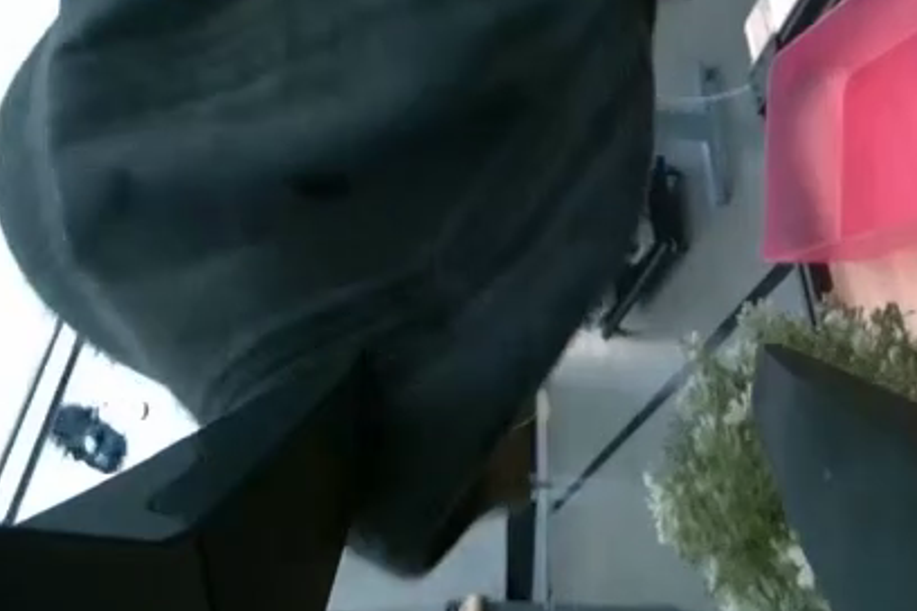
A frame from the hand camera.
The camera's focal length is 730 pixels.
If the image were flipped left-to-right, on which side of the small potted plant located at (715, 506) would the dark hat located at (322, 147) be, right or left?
Right

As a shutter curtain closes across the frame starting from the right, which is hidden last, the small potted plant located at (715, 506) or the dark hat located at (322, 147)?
The dark hat

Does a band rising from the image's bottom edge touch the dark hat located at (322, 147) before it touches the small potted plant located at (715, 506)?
No

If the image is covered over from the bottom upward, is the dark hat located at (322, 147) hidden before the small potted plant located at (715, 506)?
No

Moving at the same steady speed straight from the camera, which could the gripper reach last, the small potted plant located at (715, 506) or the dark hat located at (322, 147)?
The small potted plant

